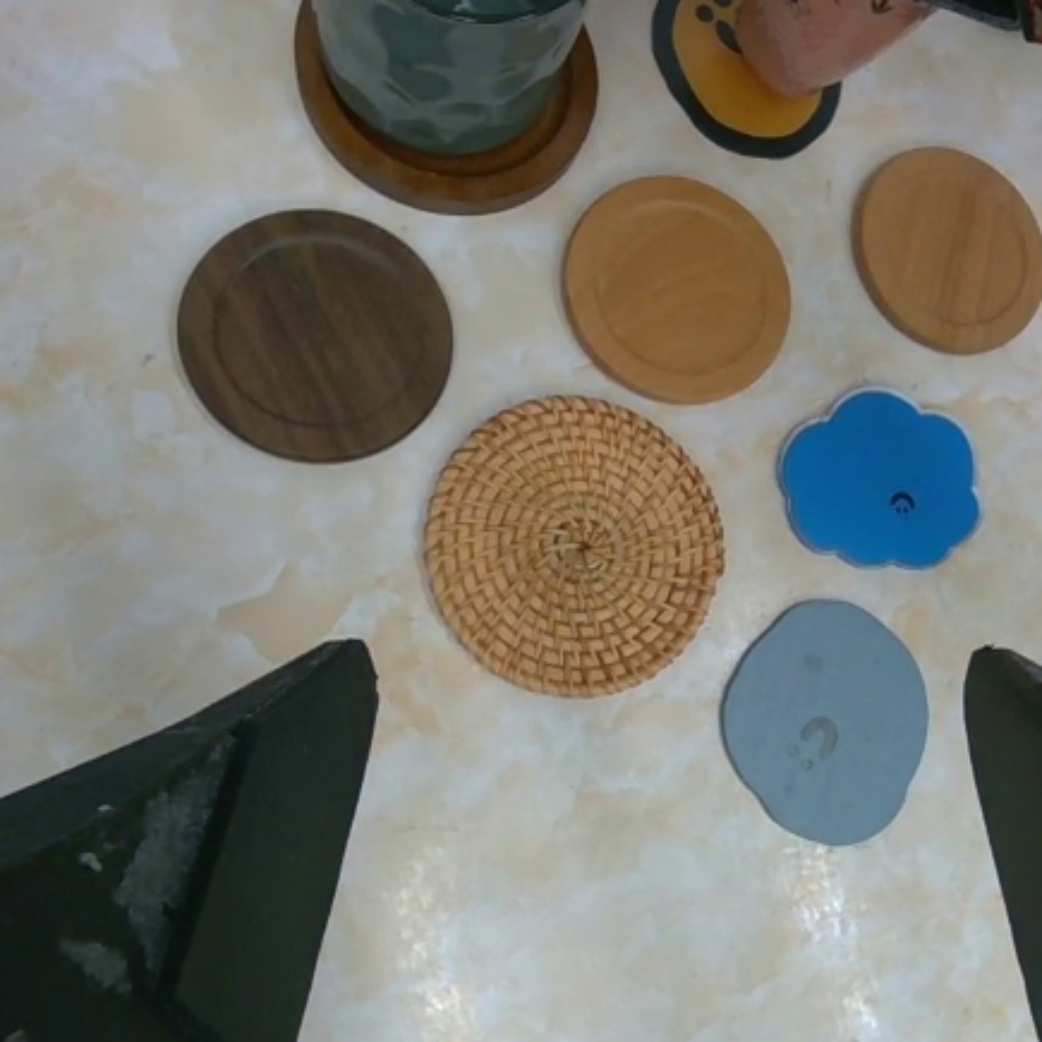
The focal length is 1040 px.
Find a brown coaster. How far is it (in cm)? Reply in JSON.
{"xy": [317, 326], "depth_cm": 35.4}
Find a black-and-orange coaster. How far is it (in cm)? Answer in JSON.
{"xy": [760, 123], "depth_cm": 42.0}
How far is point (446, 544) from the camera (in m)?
0.36
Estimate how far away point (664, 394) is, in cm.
38.6
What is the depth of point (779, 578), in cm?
39.4
